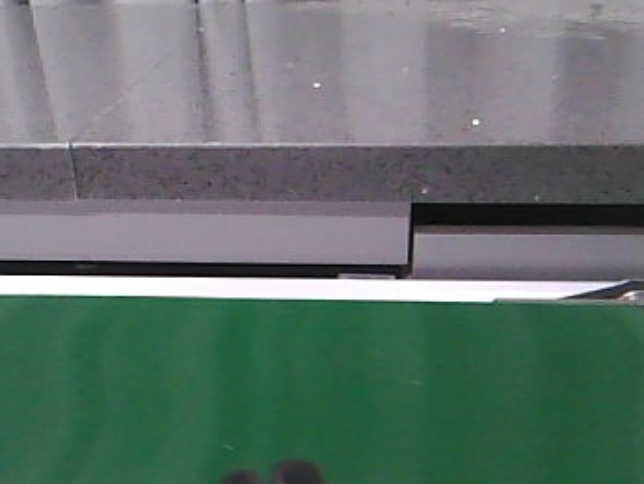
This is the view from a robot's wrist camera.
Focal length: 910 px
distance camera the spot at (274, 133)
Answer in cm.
60.3 centimetres
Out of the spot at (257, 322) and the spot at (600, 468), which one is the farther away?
the spot at (257, 322)
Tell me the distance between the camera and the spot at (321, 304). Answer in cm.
42.7 centimetres
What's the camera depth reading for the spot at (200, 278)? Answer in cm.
62.9 centimetres
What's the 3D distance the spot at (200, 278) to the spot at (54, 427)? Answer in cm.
29.8 centimetres
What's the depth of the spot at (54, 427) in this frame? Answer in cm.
33.5 centimetres
